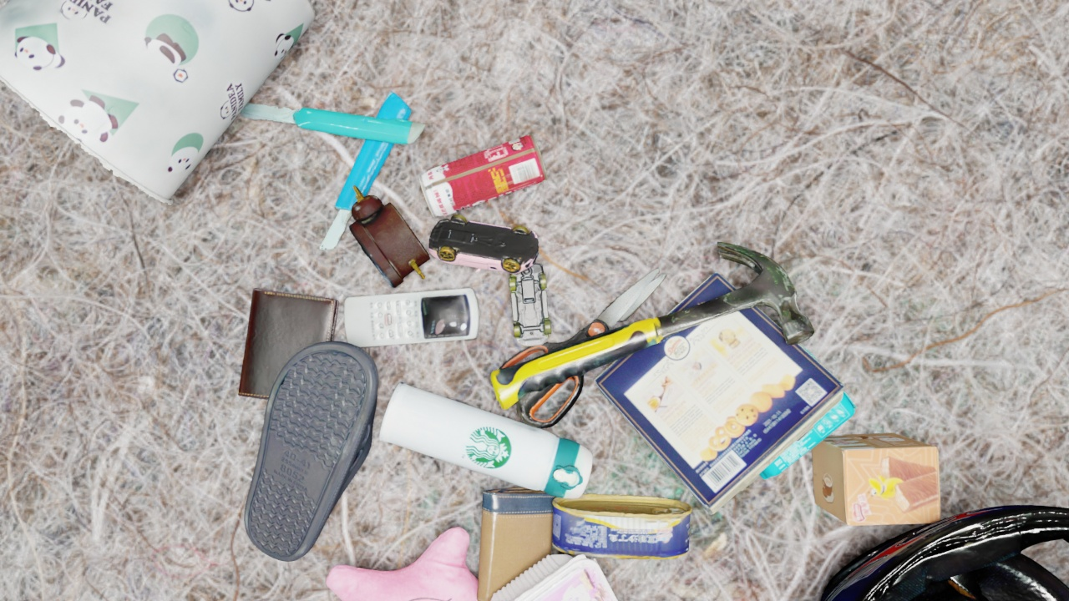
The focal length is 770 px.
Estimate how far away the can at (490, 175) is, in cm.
83.7
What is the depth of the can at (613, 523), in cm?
81.8
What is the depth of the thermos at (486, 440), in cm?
82.2
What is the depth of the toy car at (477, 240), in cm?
83.8
